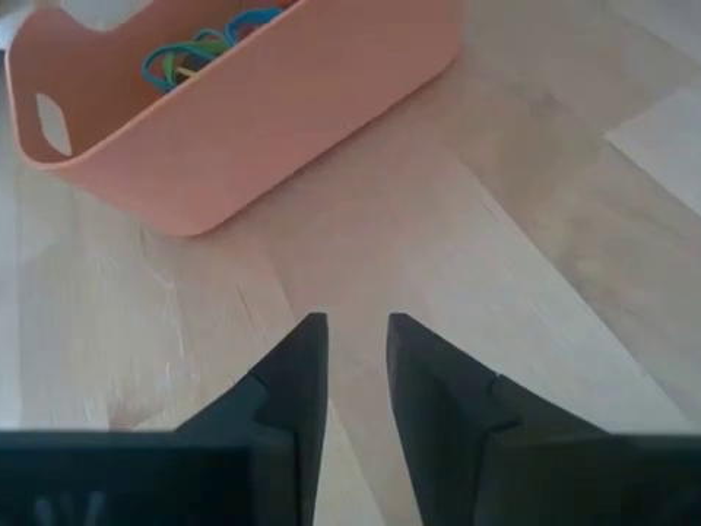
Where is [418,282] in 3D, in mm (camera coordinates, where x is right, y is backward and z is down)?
(26, -188, 8)

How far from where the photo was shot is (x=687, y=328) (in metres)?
0.154

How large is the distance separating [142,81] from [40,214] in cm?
10.8

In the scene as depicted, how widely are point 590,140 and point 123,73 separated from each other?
248 millimetres

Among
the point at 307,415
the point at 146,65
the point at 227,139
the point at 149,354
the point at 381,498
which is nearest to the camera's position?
the point at 307,415

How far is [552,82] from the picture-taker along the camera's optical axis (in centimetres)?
21.5

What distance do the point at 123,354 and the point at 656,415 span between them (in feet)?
0.682

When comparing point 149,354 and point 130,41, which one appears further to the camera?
point 130,41

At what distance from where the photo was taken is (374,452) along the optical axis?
0.533ft

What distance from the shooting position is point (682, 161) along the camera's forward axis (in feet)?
0.593

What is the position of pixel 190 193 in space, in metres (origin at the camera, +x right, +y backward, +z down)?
(-0.068, -0.195, -0.029)

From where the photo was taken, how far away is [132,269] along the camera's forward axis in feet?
0.781

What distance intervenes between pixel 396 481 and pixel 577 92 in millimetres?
174

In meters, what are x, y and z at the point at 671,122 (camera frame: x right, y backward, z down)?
(0.122, -0.189, -0.054)

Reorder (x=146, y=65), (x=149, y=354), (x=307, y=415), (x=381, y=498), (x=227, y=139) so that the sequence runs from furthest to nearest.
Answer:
(x=146, y=65) > (x=149, y=354) > (x=227, y=139) > (x=381, y=498) > (x=307, y=415)

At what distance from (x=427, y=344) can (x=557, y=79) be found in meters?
0.176

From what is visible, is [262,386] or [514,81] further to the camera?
[514,81]

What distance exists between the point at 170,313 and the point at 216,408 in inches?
6.62

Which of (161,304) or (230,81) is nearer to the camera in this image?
(230,81)

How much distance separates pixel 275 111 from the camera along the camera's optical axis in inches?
7.17

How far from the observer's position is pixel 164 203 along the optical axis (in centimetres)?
19.2

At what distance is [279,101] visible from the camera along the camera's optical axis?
17.8 cm

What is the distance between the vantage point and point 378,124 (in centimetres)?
23.3
